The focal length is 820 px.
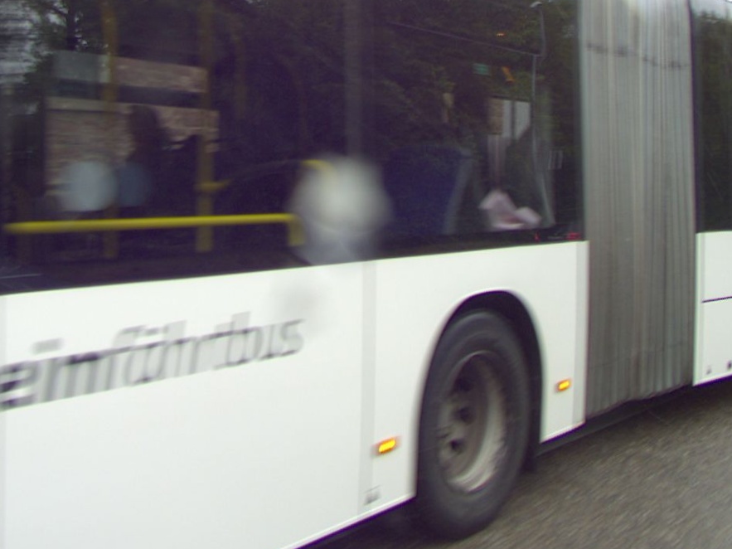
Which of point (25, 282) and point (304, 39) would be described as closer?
point (25, 282)

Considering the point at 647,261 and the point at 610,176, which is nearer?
the point at 610,176

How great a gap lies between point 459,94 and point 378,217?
3.26ft

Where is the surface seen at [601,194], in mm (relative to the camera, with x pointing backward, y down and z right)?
(-4649, -422, 1235)

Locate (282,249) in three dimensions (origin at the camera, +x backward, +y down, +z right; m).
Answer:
(-3.76, -0.11, -0.38)

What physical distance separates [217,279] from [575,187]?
6.31ft

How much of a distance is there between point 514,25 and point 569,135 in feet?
2.14

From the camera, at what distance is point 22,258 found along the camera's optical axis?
4490 millimetres

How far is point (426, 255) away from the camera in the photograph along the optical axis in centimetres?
332

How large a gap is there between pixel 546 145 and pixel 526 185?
0.80ft

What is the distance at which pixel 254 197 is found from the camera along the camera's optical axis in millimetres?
4761

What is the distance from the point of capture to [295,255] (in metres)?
3.56

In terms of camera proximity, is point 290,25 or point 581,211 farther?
point 290,25

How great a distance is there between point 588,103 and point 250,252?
2.00 metres

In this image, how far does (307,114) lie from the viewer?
625cm

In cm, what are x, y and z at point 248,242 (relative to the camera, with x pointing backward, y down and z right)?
(-497, -18, -72)

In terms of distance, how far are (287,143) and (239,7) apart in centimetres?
116

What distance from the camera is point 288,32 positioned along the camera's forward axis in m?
5.57

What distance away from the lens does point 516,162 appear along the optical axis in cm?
447

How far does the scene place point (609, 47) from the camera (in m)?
4.68

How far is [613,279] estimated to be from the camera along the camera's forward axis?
4779mm

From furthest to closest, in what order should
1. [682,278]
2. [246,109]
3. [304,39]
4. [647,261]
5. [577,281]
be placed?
[304,39] → [682,278] → [647,261] → [246,109] → [577,281]

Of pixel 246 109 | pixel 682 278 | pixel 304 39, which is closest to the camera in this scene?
pixel 246 109
